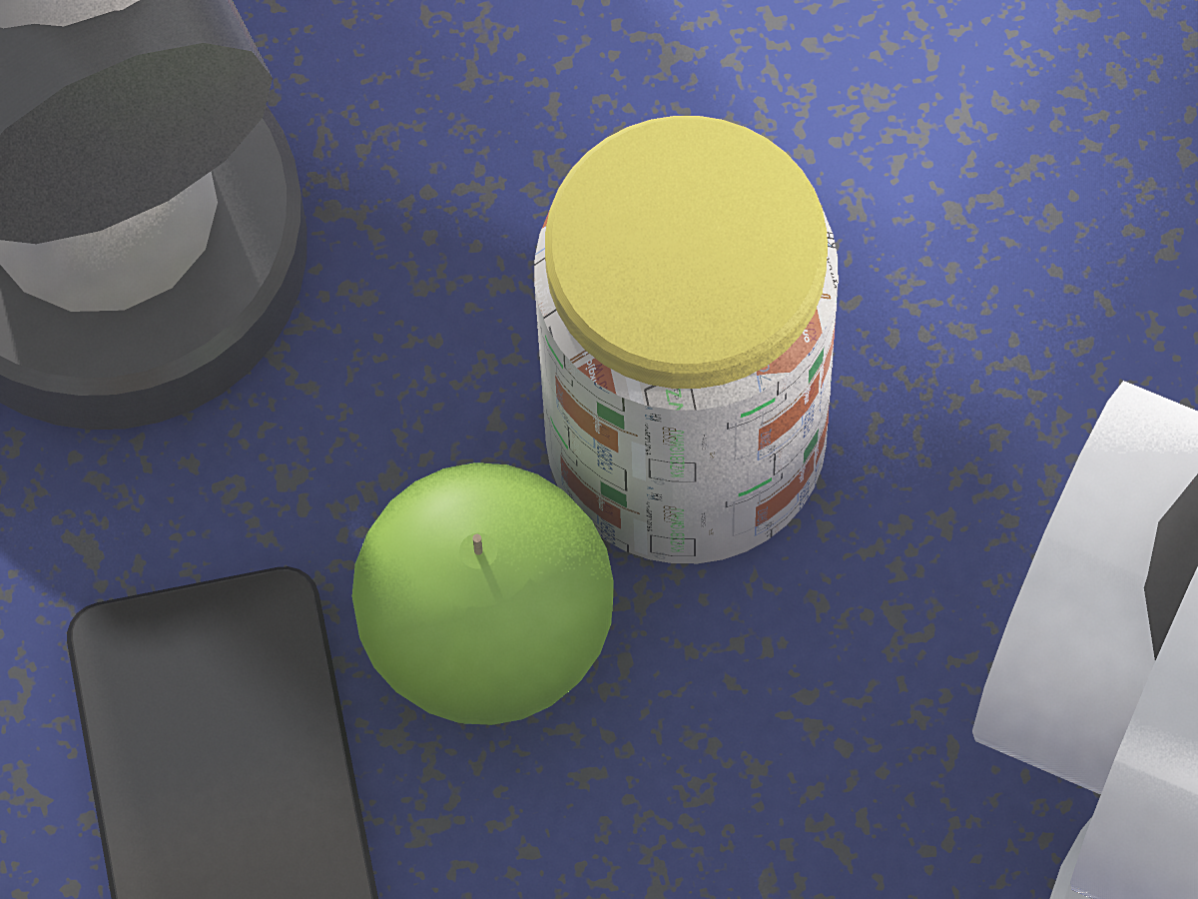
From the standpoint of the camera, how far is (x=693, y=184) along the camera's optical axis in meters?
1.342

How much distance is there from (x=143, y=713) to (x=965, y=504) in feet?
0.838

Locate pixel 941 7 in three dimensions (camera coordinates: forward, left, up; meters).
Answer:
(1.525, -0.108, 0.139)

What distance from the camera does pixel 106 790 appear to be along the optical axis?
1423 millimetres

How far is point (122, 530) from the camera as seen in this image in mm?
1463

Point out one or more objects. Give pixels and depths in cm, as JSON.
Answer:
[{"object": "jar", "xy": [686, 338], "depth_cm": 132.4}]

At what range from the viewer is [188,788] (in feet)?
4.669

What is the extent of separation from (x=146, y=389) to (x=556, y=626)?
0.154m

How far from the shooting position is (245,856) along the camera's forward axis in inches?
55.70

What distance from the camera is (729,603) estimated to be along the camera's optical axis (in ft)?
4.760

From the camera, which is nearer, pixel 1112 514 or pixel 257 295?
pixel 1112 514

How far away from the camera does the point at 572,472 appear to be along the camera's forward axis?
1.426 metres

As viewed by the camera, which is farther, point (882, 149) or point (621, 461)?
point (882, 149)

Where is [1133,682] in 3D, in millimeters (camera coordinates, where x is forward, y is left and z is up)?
(1298, -144, -63)

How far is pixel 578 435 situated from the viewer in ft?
4.563

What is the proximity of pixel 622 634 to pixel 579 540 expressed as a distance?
0.198 feet

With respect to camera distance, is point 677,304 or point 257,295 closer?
point 677,304
